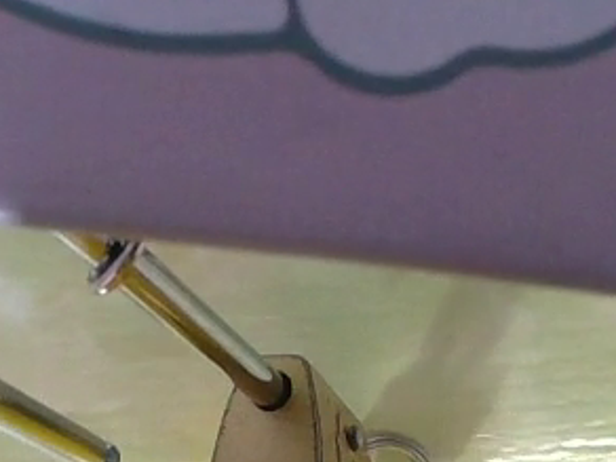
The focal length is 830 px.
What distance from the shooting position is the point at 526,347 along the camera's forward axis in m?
0.121

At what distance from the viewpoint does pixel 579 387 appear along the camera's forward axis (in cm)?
12.2

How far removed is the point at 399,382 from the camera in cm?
12.2

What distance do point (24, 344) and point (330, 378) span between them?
0.046 m

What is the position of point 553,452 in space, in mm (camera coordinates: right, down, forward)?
(36, 32, 123)

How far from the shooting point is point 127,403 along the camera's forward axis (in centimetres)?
12.2

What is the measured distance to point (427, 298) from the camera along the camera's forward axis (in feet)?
0.396

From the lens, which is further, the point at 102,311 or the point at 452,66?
the point at 102,311

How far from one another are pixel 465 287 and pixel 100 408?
0.056 metres

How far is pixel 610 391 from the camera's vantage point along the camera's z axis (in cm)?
12.2

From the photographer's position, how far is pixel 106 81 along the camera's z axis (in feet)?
0.138

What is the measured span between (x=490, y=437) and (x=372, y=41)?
0.304ft

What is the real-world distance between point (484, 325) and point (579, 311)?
1.4 centimetres

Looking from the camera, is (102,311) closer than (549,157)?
No

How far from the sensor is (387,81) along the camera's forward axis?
0.043 m

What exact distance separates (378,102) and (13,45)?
0.063 ft

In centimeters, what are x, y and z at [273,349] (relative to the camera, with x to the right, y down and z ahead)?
(-0.5, 1.7, 12.1)

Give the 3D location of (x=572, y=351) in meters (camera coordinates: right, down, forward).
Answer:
(0.038, 0.017, 0.121)

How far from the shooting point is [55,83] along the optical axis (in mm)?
42

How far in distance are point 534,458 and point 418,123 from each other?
0.093 meters
